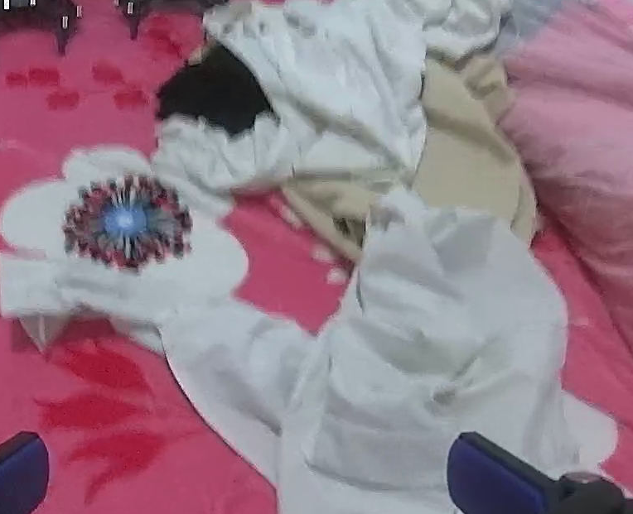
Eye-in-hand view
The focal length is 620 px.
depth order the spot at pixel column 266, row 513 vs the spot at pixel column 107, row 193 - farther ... The spot at pixel column 107, row 193
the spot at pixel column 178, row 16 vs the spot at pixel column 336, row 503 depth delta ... 399 millimeters
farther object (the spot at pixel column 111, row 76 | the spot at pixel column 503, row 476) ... The spot at pixel column 111, row 76
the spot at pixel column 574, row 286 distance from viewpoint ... 603 millimeters
